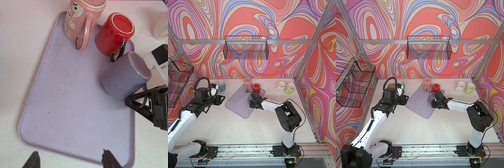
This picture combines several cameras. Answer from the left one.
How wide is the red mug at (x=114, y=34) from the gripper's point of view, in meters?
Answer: Approximately 0.080m
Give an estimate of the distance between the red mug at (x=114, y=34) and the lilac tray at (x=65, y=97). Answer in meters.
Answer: Approximately 0.204m
